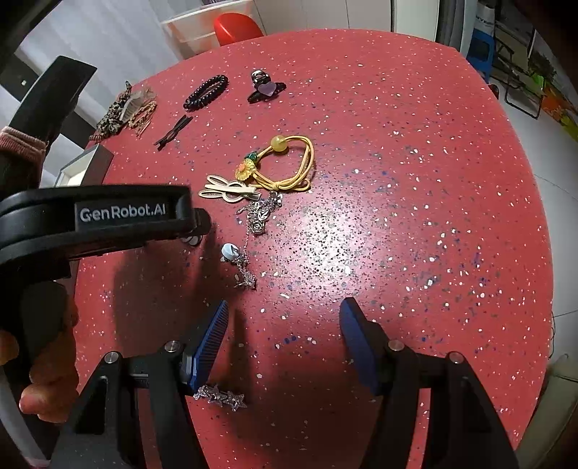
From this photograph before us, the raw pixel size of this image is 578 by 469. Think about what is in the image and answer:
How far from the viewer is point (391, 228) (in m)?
0.134

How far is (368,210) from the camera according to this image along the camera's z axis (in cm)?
14.1

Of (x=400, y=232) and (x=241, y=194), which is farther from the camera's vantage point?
(x=241, y=194)

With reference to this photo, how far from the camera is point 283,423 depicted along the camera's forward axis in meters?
0.116

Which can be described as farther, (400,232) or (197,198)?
(197,198)

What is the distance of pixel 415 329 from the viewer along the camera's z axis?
114mm

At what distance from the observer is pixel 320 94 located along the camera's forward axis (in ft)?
0.592

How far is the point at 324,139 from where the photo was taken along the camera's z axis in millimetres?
164

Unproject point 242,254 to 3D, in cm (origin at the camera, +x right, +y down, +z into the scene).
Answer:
(-2.7, 0.5, 15.3)

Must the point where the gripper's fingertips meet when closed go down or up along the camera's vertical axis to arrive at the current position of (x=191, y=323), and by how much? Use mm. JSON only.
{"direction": "down", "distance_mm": 20}

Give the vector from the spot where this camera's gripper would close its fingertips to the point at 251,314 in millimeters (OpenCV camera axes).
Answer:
(-21, 8, 12)

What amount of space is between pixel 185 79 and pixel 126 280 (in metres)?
0.320

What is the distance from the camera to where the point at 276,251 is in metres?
0.148

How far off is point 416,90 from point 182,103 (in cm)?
29.0

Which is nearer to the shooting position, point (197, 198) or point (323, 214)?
point (323, 214)

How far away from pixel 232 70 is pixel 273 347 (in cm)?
33.3

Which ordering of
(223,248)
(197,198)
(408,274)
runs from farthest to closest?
(197,198)
(223,248)
(408,274)

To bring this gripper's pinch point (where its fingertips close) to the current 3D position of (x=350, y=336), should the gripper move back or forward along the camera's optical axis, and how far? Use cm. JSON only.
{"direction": "back", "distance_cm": 3.6}

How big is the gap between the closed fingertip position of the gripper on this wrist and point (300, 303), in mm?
13

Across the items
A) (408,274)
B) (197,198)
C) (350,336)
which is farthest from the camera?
(197,198)

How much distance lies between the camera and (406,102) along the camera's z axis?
0.518 feet

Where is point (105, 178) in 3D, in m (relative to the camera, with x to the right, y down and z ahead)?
(-0.258, -0.101, 0.239)

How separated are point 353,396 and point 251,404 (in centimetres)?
6.9

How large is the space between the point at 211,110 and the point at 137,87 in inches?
13.96

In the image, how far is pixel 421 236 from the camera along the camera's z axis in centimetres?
12.8

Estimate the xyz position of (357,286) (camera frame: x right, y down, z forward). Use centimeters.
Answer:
(4.7, 2.5, 13.0)

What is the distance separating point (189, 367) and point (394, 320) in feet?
0.377
